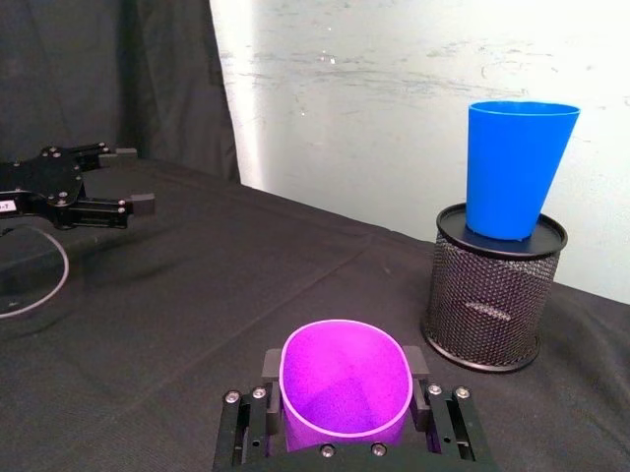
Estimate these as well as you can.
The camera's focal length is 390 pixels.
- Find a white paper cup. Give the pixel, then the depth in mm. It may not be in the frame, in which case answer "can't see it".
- can't see it
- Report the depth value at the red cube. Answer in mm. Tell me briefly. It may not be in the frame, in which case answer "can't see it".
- can't see it
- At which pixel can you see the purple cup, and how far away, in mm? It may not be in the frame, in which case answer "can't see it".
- (345,386), 169mm
